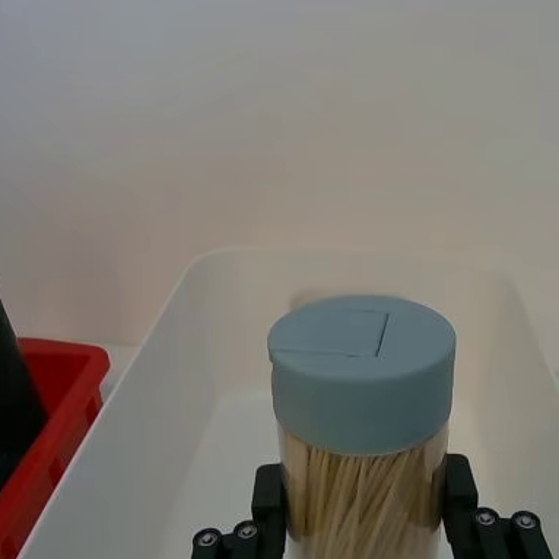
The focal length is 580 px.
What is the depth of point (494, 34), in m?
0.32
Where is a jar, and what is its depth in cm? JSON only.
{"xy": [362, 364], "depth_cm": 12.5}
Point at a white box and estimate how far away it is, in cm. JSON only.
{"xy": [178, 441], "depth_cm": 32.2}
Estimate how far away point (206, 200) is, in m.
0.39
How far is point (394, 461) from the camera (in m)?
0.13
